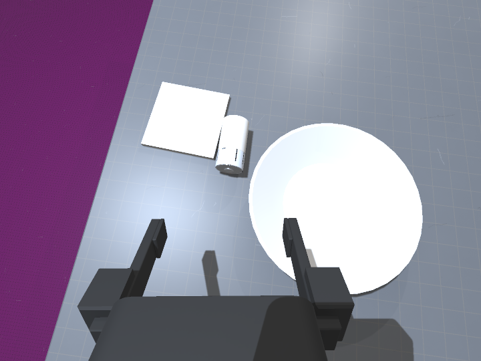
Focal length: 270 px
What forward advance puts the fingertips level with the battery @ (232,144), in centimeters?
9.4 centimeters
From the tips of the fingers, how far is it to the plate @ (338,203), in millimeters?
130 millimeters
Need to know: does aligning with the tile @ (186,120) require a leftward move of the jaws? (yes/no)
Yes
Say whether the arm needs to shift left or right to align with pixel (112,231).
Left
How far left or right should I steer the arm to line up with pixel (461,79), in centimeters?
25.7 centimeters right
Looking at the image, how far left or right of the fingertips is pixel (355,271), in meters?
0.105 meters right
